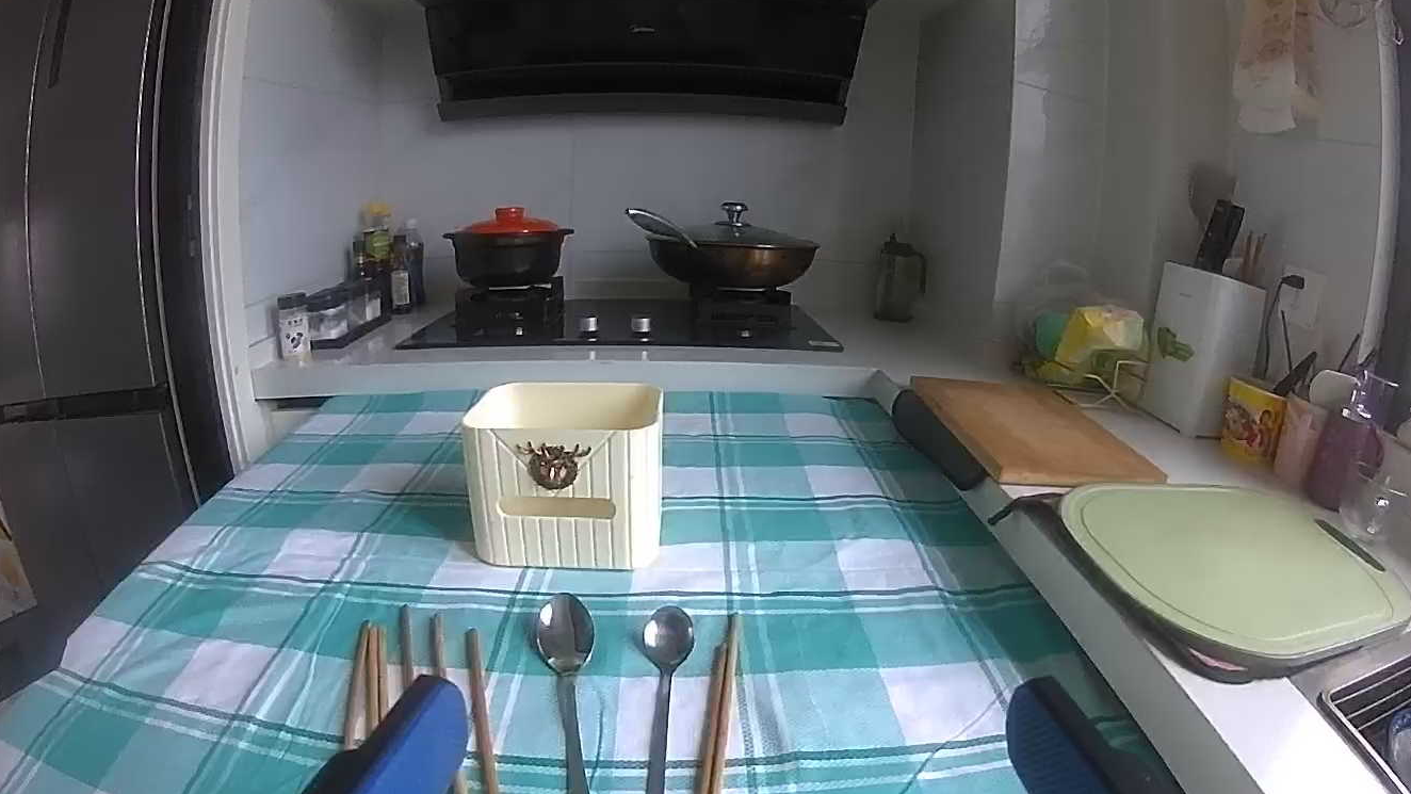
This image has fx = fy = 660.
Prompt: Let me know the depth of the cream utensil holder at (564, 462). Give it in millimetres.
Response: Depth: 498 mm.

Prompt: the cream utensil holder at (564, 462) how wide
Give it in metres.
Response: It measures about 0.159 m.

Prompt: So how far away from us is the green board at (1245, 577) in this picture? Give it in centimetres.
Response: Its depth is about 42.3 cm.

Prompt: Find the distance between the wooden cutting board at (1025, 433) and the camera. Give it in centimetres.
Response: Around 68.1 cm.

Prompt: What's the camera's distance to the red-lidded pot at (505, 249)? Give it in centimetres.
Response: Depth: 107.7 cm.

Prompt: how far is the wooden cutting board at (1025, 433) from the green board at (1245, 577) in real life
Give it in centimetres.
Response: I get 30.9 cm.

